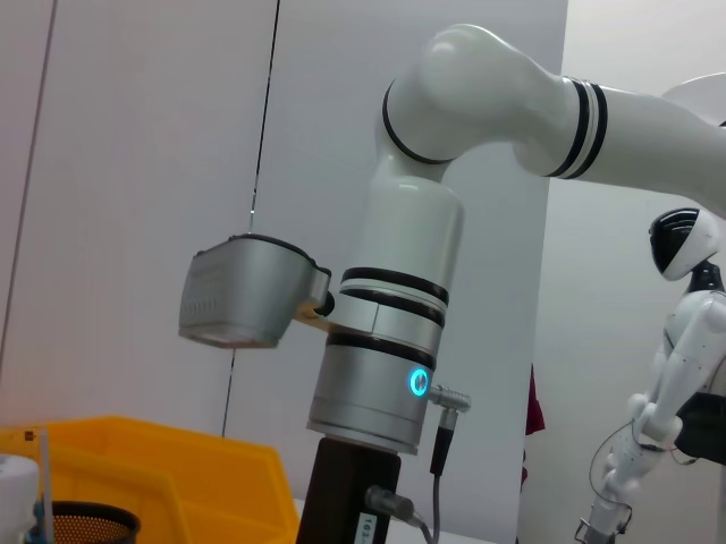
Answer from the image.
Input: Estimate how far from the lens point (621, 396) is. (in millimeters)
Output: The depth is 2339 mm.
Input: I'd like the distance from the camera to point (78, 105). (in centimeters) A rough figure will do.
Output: Its depth is about 64 cm.
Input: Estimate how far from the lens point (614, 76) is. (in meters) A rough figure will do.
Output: The depth is 2.46 m.
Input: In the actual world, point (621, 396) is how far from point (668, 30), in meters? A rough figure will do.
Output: About 1.29 m apart.
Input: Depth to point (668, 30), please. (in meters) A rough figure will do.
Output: Roughly 2.44 m from the viewpoint.
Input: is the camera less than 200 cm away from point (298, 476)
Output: Yes.
